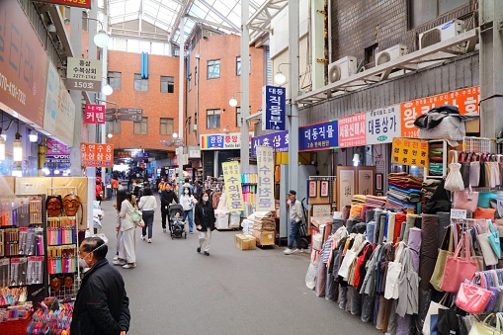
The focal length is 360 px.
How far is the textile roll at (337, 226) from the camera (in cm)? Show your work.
Endpoints: (333, 219), (332, 233)
Physical span ≈ 28.5 cm
Apparent span = √((333 − 332)² + (233 − 219)²) = 14 px
Depth = focal length × physical span / apparent span = 360 × 28.5 / 14 = 732.9 cm
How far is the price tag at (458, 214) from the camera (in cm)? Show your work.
Endpoints: (450, 213), (466, 214)
Physical span ≈ 21.5 cm
Apparent span = √((466 − 450)² + (214 − 213)²) = 16 px
Depth = focal length × physical span / apparent span = 360 × 21.5 / 16 = 483.8 cm
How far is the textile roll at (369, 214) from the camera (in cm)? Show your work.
Endpoints: (369, 207), (366, 223)
Physical span ≈ 28.9 cm
Apparent span = √((369 − 366)² + (223 − 207)²) = 16 px
Depth = focal length × physical span / apparent span = 360 × 28.9 / 16 = 650.2 cm
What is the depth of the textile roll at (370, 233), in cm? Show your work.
Endpoints: (371, 221), (371, 242)
Physical span ≈ 35.8 cm
Apparent span = 242 − 221 = 21 px
Depth = focal length × physical span / apparent span = 360 × 35.8 / 21 = 613.7 cm
